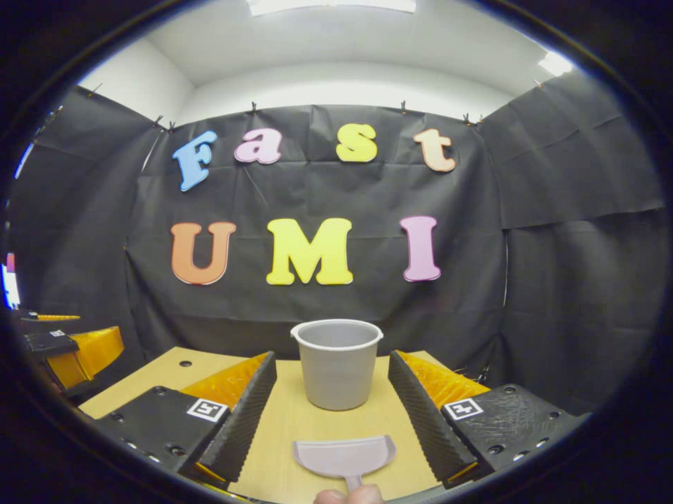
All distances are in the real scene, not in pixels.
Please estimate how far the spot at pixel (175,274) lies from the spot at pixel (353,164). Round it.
Approximately 90 cm.
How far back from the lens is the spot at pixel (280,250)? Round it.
It's 82 cm away.
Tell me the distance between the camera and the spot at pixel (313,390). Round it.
42 cm.
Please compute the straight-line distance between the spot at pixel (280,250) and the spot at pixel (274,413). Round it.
Straight line: 62 cm.
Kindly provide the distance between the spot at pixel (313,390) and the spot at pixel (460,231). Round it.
approx 86 cm
